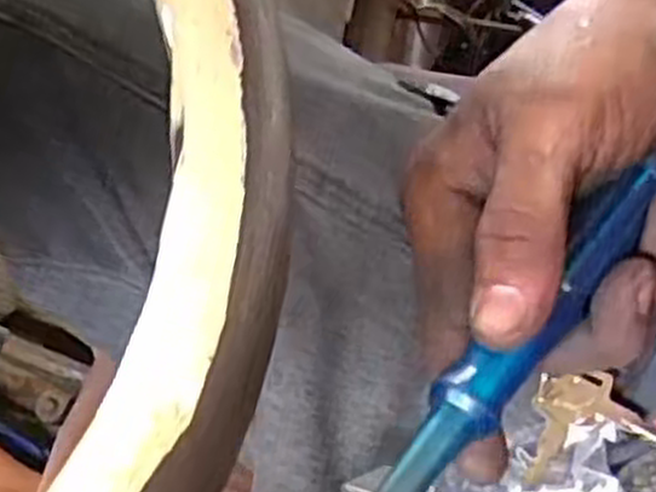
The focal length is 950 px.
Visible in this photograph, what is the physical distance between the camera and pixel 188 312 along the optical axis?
0.612ft

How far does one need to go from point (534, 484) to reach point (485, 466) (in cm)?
12.5

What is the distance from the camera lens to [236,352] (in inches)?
7.21

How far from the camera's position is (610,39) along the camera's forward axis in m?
0.274

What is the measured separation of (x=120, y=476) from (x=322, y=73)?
0.288 m

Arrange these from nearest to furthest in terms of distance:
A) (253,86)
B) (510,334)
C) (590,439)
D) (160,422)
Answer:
(160,422), (253,86), (510,334), (590,439)

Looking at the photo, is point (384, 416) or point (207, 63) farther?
point (384, 416)

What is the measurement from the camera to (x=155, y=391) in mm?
174

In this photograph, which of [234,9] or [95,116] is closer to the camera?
[234,9]

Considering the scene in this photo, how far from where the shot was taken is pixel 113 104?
1.323 ft

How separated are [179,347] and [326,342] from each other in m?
0.231

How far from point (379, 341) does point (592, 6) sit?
0.588ft

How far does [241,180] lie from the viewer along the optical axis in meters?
0.202

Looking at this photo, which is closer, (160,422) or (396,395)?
(160,422)

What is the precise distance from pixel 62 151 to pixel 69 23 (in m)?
0.055

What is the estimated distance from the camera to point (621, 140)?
0.883 feet

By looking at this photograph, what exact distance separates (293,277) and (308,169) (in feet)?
0.150

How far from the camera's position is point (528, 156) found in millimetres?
261

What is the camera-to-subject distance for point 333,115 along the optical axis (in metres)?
0.412

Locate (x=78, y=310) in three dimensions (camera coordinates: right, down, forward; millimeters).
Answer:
(-123, 32, 463)

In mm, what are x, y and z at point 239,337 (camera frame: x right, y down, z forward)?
(-17, 18, 185)

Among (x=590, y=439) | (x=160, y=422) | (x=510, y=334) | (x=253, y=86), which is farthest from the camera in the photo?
(x=590, y=439)

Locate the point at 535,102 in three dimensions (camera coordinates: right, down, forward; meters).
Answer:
(0.055, -0.038, 0.262)
